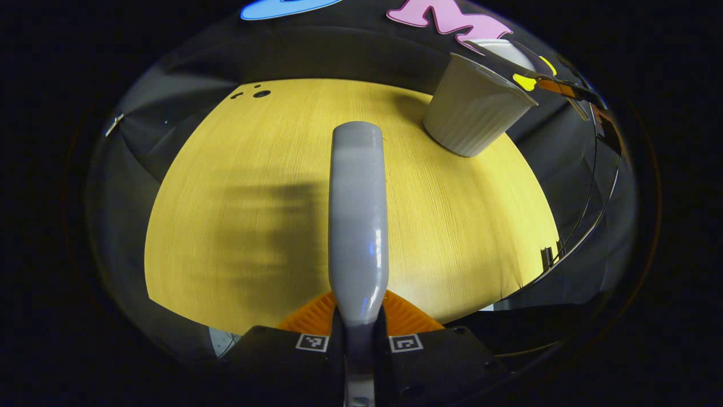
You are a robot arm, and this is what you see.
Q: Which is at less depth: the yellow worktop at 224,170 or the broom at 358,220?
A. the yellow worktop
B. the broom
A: B. the broom
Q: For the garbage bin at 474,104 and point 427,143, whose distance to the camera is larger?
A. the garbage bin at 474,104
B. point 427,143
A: B. point 427,143
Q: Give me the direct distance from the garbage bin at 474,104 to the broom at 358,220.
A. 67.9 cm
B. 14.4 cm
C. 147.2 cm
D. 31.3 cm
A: D. 31.3 cm
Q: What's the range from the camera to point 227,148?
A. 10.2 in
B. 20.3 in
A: A. 10.2 in
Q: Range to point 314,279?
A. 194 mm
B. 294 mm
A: A. 194 mm
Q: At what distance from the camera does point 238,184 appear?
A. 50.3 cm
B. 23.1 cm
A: B. 23.1 cm
